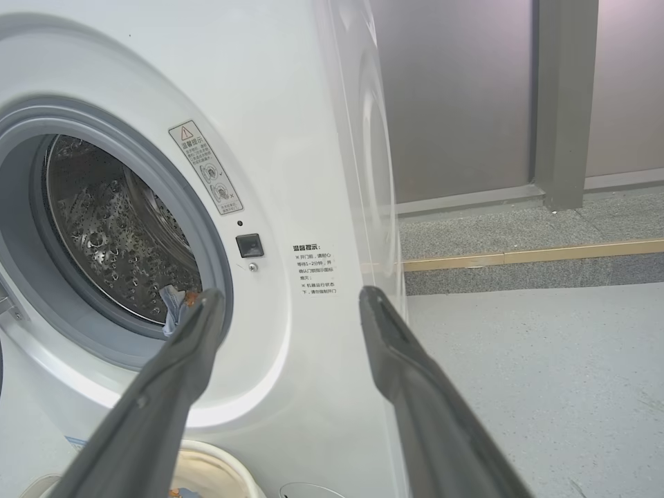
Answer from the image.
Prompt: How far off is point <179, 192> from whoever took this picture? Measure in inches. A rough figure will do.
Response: 12 in.

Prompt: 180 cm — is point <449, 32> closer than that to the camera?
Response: Yes.

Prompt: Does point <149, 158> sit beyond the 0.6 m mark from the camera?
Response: No.

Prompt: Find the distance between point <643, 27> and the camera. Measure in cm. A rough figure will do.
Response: 91 cm.

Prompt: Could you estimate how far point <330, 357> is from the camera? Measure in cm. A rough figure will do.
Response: 32 cm.

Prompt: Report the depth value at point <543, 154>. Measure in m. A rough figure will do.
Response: 1.07 m.

